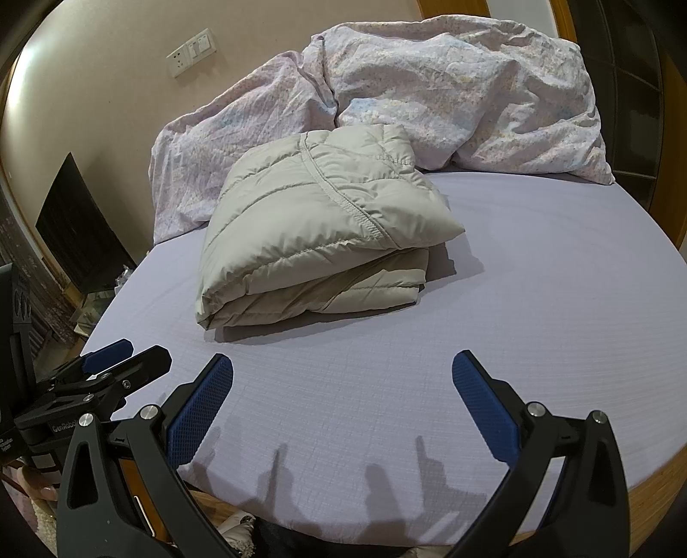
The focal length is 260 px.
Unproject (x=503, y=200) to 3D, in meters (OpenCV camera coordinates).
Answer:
(0.247, -0.120, 0.342)

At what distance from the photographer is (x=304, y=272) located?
0.235 metres

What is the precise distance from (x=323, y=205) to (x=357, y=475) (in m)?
0.228

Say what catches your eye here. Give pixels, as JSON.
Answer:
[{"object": "wall socket panel", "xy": [191, 52]}]

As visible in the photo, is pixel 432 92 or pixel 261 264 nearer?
pixel 261 264

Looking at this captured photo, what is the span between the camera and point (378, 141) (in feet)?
1.020

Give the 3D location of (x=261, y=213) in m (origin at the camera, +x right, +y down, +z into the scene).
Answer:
(-0.080, -0.064, 0.250)

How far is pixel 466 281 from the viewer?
0.848ft

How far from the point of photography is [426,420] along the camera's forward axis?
174mm

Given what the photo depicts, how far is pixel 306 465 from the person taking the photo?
0.169 metres

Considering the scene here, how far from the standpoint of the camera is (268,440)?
190 mm

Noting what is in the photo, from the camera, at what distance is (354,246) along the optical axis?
22.9 centimetres

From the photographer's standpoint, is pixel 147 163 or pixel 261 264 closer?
pixel 261 264

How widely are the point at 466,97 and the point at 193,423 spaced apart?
523 mm

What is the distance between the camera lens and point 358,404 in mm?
199

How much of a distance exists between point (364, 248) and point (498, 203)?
0.841ft

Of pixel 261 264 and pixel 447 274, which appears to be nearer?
pixel 261 264

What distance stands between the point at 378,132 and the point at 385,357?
28.2 cm
